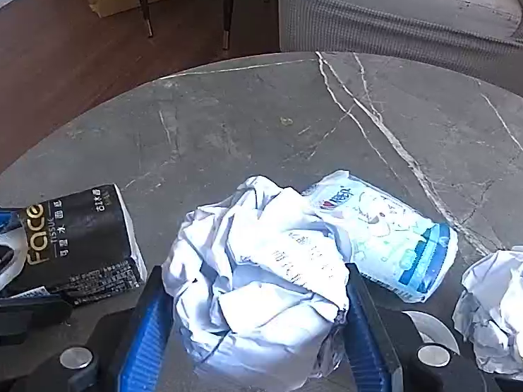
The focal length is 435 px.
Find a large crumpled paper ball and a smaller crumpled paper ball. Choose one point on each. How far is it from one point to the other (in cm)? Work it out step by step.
Large crumpled paper ball: pixel (262, 286), depth ≈ 9.7 cm
Smaller crumpled paper ball: pixel (513, 311), depth ≈ 13.6 cm
Gap across the image ≈ 10.0 cm
Depth gap = 13.6 - 9.7 = 3.9 cm
Total distance = √(gap across the image² + depth gap²) = √(10.0² + 3.9²) = 10.7 cm
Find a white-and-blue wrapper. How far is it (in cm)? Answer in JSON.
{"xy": [386, 236], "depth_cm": 17.0}
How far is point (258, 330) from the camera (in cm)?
9.3
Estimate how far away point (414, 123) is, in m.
0.268
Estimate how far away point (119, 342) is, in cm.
8.1
